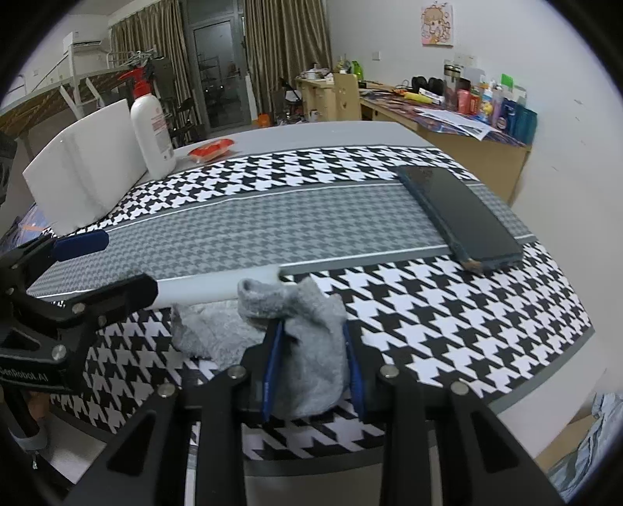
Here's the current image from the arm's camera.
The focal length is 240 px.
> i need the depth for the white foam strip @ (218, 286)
15.0 cm
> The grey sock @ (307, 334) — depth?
11.0 cm
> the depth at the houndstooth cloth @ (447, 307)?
13.8 cm
